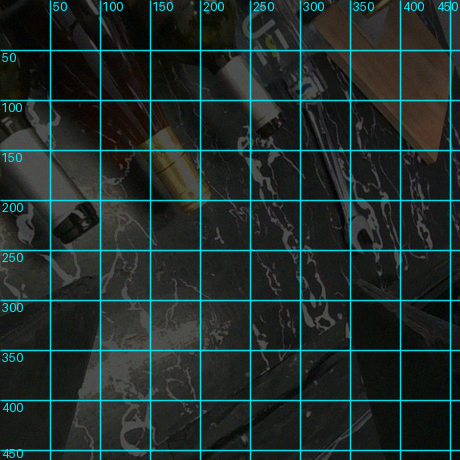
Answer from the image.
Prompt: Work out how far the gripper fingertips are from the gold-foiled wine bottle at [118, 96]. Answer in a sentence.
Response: Distance is 19.8 cm.

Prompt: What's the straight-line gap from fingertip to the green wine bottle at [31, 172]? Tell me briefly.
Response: Something like 15.5 cm.

